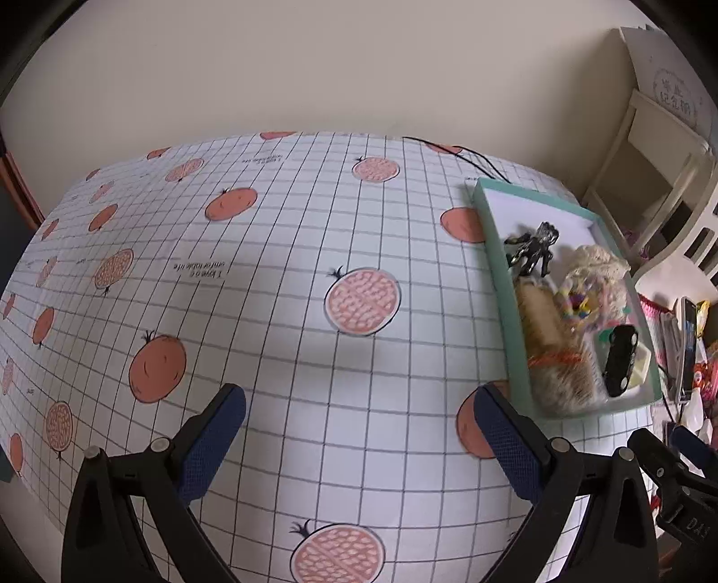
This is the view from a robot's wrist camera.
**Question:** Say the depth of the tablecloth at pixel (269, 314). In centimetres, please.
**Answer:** The camera sees the tablecloth at pixel (269, 314) at a depth of 22.7 centimetres.

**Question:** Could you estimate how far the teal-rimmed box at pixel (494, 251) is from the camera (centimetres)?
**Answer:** The depth of the teal-rimmed box at pixel (494, 251) is 25.6 centimetres.

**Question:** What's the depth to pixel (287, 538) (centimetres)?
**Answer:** The distance between the lens and pixel (287, 538) is 12.8 centimetres.

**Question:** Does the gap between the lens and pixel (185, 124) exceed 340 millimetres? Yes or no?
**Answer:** yes

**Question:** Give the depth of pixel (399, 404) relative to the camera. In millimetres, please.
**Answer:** Pixel (399, 404) has a depth from the camera of 189 millimetres.

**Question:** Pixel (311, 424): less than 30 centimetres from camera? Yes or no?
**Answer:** yes

